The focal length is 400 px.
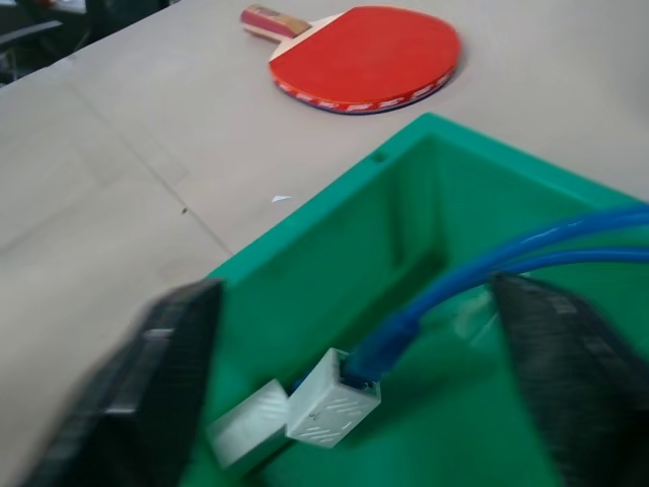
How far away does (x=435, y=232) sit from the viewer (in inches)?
7.44

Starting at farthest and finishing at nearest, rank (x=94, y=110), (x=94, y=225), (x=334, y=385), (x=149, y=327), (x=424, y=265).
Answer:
(x=94, y=110) → (x=94, y=225) → (x=424, y=265) → (x=334, y=385) → (x=149, y=327)

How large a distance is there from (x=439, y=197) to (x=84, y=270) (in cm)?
22.2

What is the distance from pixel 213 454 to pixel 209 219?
0.148m

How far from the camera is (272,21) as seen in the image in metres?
0.402

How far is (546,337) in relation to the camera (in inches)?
2.94

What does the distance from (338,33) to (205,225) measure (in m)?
0.225

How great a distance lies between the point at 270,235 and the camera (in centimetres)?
14.3

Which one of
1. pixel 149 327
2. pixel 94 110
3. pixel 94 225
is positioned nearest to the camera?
pixel 149 327

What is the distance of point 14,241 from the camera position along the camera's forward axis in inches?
11.44

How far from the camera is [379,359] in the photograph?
0.412 feet

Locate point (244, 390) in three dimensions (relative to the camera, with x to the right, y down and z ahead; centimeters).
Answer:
(-3.0, 5.9, 16.2)

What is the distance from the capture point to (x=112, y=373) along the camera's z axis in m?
0.062

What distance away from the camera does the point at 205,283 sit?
0.093m

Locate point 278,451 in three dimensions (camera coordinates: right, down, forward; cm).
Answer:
(-1.6, 8.2, 15.8)

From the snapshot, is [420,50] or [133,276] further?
[420,50]

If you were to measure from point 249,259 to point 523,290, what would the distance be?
86mm

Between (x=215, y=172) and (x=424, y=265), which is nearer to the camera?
(x=424, y=265)

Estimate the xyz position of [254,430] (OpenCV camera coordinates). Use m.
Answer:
(-0.025, 0.070, 0.151)

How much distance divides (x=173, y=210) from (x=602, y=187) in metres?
0.240

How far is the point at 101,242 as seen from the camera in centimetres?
26.9

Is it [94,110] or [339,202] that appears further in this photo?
[94,110]
